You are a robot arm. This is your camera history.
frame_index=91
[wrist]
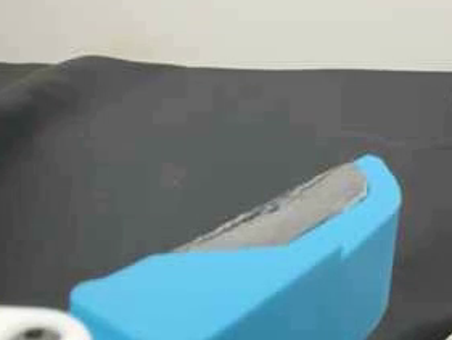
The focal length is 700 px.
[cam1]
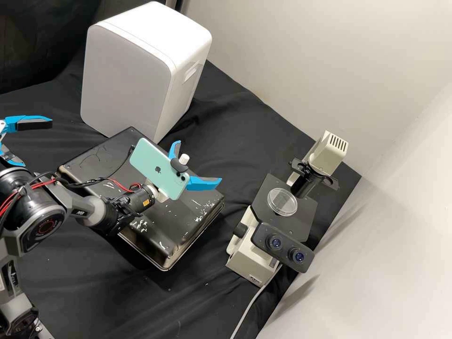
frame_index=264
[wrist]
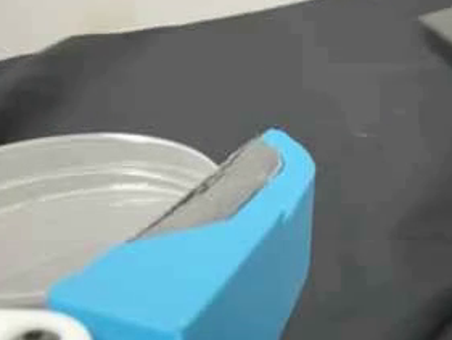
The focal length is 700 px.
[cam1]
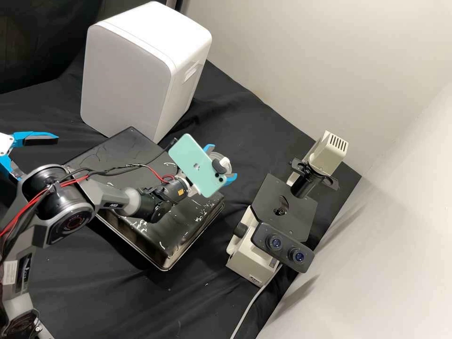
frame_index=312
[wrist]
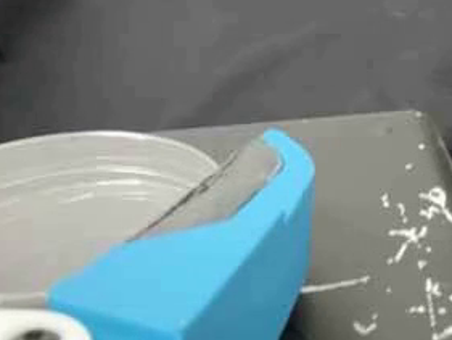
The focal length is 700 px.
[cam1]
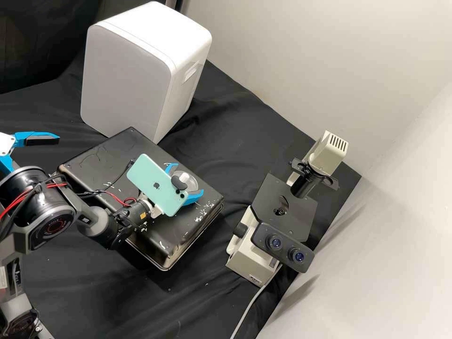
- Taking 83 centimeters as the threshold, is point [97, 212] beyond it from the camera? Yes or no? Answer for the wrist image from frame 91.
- No.
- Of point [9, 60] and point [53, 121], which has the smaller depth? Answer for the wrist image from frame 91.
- Point [9, 60] and point [53, 121] differ in depth, and the closer of them is point [53, 121].
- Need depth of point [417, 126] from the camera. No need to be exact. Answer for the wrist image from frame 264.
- The range from the camera to point [417, 126] is 56 centimeters.
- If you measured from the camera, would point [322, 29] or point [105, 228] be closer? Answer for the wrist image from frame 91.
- Of point [105, 228] and point [322, 29], the one nearer the lens is point [105, 228].
